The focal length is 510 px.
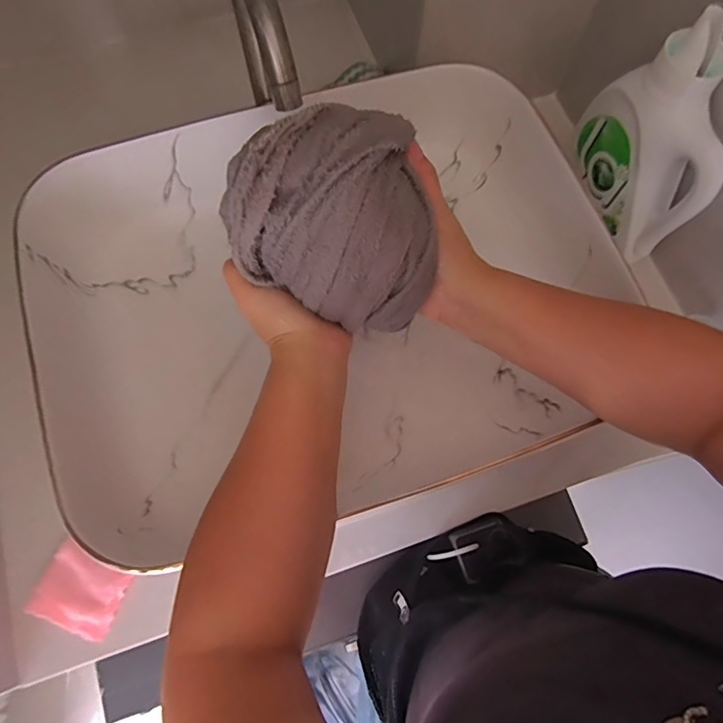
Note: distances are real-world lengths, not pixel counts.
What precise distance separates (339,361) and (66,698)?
143.9cm

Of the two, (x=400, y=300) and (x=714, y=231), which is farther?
(x=714, y=231)

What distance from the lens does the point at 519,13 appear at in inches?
22.91

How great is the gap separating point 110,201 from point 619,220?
0.530 meters

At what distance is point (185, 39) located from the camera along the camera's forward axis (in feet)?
2.287

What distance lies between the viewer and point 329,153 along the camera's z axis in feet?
1.032

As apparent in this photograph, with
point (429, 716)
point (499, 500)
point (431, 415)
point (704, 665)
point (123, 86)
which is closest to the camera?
point (704, 665)

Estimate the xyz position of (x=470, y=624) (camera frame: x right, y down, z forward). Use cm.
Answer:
(9.1, 21.8, 41.1)

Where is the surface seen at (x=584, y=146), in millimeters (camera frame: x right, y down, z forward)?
(240, -231, 546)

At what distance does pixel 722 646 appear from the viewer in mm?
225

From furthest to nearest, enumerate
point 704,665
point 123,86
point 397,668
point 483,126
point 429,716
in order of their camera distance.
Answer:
point 123,86
point 483,126
point 397,668
point 429,716
point 704,665

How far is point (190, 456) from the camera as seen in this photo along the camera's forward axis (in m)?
0.480

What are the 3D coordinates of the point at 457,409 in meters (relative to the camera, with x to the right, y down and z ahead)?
(0.096, 0.048, 0.501)

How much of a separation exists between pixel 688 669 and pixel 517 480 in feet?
1.459

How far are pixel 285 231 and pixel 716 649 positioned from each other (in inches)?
12.49

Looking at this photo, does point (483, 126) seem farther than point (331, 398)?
Yes

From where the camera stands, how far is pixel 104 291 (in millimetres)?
518

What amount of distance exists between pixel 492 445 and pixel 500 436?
0.012m

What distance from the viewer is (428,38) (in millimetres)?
555

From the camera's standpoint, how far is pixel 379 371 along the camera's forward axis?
530 mm

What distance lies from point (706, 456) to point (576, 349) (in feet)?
0.393

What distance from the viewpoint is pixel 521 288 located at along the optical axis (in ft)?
1.260

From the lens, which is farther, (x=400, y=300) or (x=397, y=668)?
(x=397, y=668)
